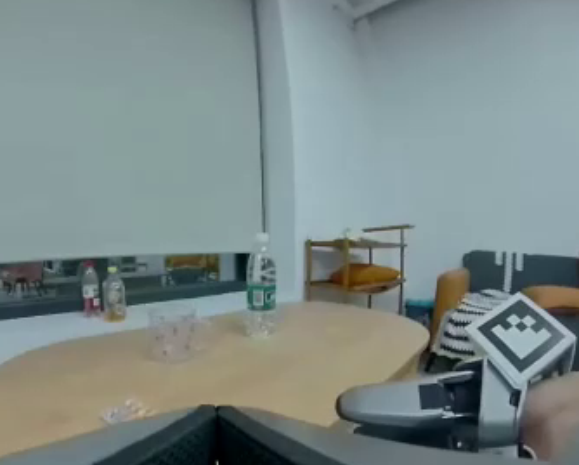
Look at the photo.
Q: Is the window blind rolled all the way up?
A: No, it's mostly down.
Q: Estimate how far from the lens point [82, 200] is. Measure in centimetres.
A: 81.0 centimetres
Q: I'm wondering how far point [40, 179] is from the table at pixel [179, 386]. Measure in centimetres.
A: 95.1 centimetres
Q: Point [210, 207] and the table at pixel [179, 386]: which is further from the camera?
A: point [210, 207]
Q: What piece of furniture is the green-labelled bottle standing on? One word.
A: Table
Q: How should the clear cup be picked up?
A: Grip it gently around its sides and keep it upright so it doesn't crack or tip.
